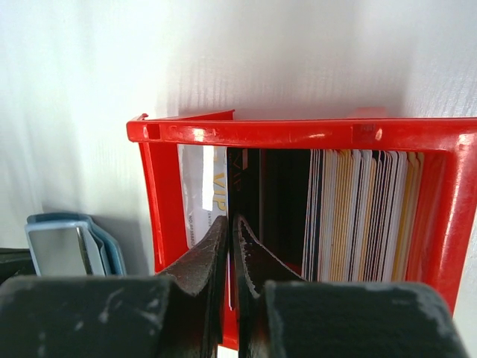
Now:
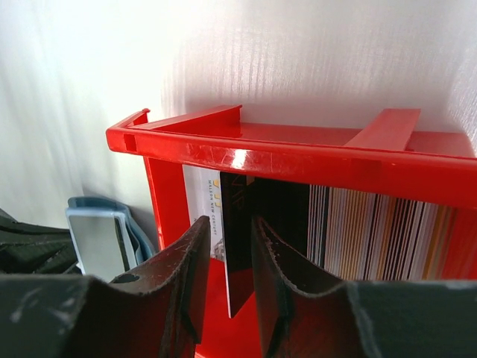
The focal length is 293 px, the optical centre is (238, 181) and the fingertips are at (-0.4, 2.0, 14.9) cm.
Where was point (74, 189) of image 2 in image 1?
[33, 207]
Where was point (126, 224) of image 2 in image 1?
[90, 232]
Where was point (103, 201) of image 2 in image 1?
[65, 214]
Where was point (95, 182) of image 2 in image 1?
[57, 199]
